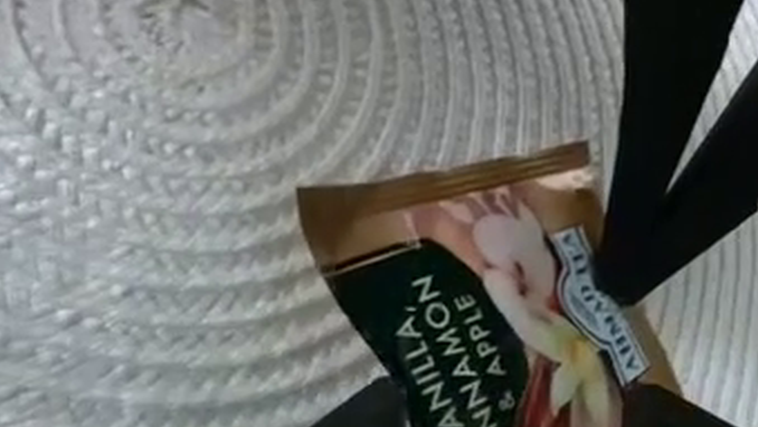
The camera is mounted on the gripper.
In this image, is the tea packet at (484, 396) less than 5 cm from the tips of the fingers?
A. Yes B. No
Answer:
A
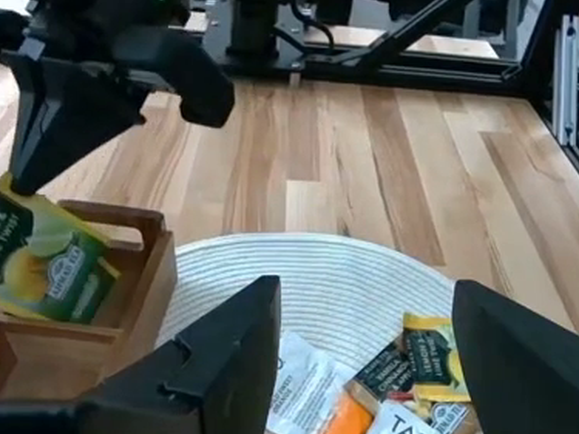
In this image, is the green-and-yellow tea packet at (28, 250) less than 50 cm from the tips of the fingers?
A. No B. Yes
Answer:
B
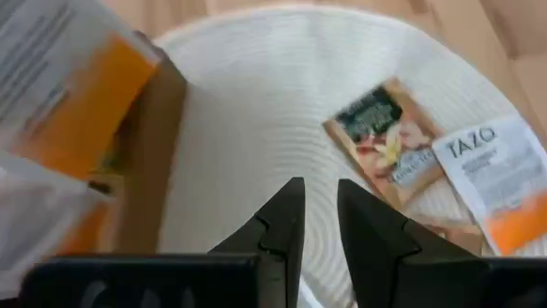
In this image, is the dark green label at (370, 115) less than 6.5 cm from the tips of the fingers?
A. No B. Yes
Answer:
A
